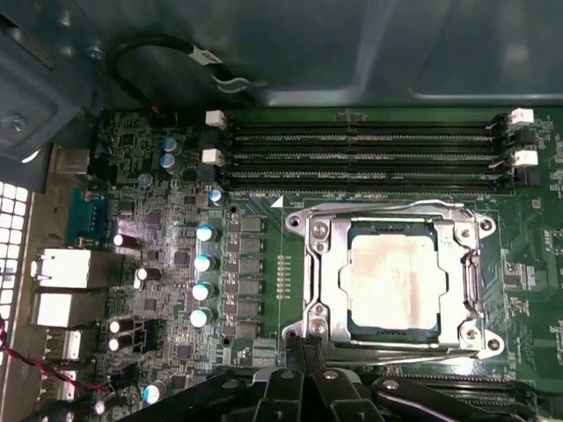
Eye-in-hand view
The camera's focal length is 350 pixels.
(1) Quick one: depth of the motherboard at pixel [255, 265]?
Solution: 6.8 inches
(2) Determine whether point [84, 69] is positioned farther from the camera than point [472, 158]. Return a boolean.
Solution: false
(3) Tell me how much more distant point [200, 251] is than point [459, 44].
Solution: 1.7 inches
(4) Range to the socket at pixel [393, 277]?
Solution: 6.5 inches
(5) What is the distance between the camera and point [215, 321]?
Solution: 6.9 inches
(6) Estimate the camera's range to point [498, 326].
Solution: 6.5 inches
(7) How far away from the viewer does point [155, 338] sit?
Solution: 6.9 inches
